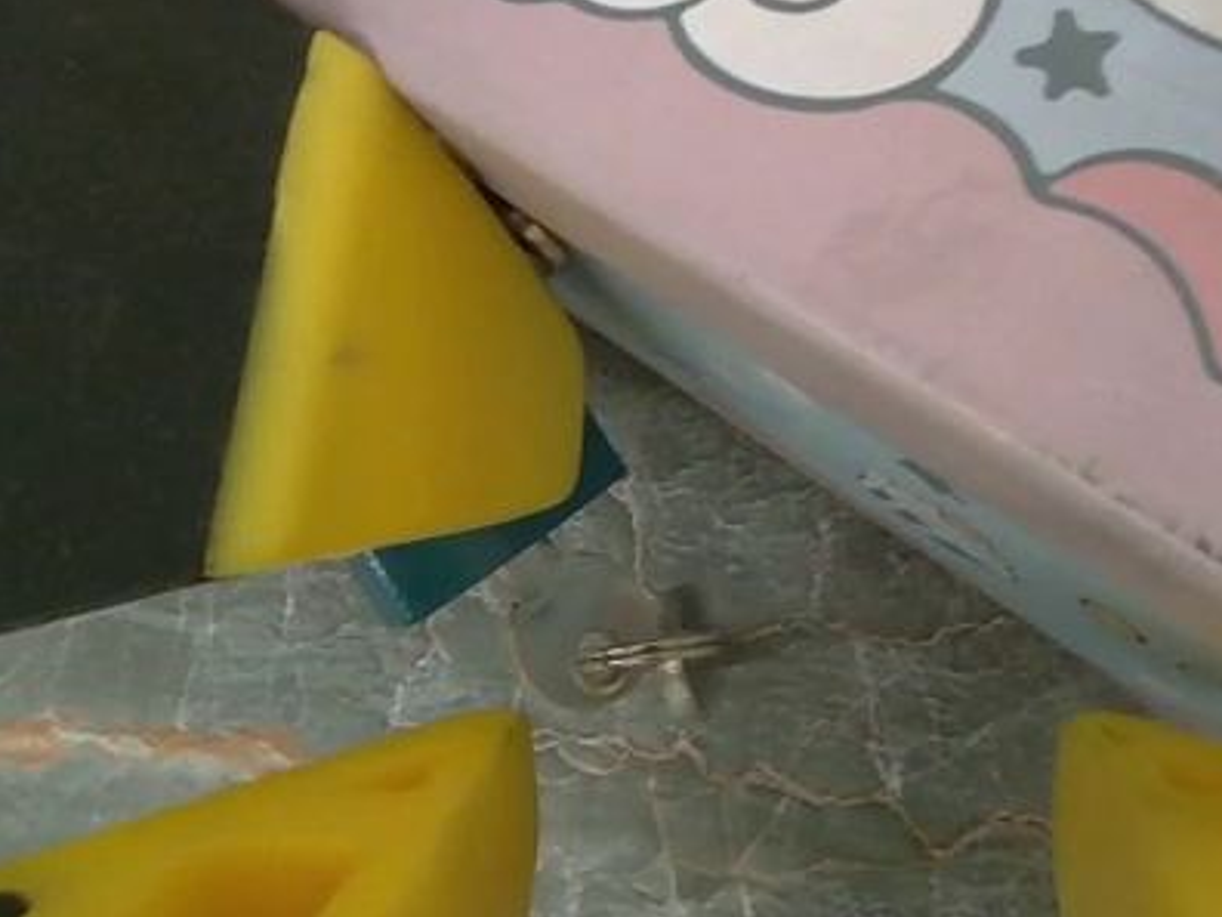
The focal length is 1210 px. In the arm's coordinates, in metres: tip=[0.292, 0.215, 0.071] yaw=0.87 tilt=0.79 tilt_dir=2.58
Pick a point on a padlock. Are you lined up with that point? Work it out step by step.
Padlock: pixel (482, 557)
Where the gripper would land, going straight down: (859, 753)
Error right in the image ≈ -0.028 m
Error up in the image ≈ 0.017 m
Image right, in the arm's axes = (cos(yaw), sin(yaw)) = (cos(0.87), sin(0.87)) = (0.645, 0.764)
Image up, in the arm's axes = (-sin(yaw), cos(yaw)) = (-0.764, 0.645)
Move = error right × image right + error up × image up = -0.028 × (0.645, 0.764) + 0.017 × (-0.764, 0.645) = (-0.031, -0.010) m
New position = tip + move = (0.292, 0.215) + (-0.031, -0.010) = (0.261, 0.205) m
Length of the move = √((-0.031)² + (-0.010)²) = 0.033 m
Lined up (within 0.02 m)? 0.033 ≥ 0.02, so no
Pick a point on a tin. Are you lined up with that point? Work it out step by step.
Tin: pixel (1087, 54)
Where the gripper would land, going straight down: (859, 753)
Error right in the image ≈ 0.022 m
Error up in the image ≈ 0.041 m
Image right, in the arm's axes = (cos(yaw), sin(yaw)) = (cos(0.87), sin(0.87)) = (0.645, 0.764)
Image up, in the arm's axes = (-sin(yaw), cos(yaw)) = (-0.764, 0.645)
Move = error right × image right + error up × image up = 0.022 × (0.645, 0.764) + 0.041 × (-0.764, 0.645) = (-0.017, 0.043) m
New position = tip + move = (0.292, 0.215) + (-0.017, 0.043) = (0.275, 0.258) m
Length of the move = √((-0.017)² + 0.043²) = 0.046 m
Lined up (within 0.02 m)? 0.046 ≥ 0.02, so no
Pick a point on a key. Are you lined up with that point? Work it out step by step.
Key: pixel (646, 659)
Where the gripper would land, going straight down: (859, 753)
Error right in the image ≈ -0.027 m
Error up in the image ≈ 0.011 m
Image right, in the arm's axes = (cos(yaw), sin(yaw)) = (cos(0.87), sin(0.87)) = (0.645, 0.764)
Image up, in the arm's axes = (-sin(yaw), cos(yaw)) = (-0.764, 0.645)
Move = error right × image right + error up × image up = -0.027 × (0.645, 0.764) + 0.011 × (-0.764, 0.645) = (-0.026, -0.014) m
New position = tip + move = (0.292, 0.215) + (-0.026, -0.014) = (0.266, 0.201) m
Length of the move = √((-0.026)² + (-0.014)²) = 0.030 m
Lined up (within 0.02 m)? 0.030 ≥ 0.02, so no
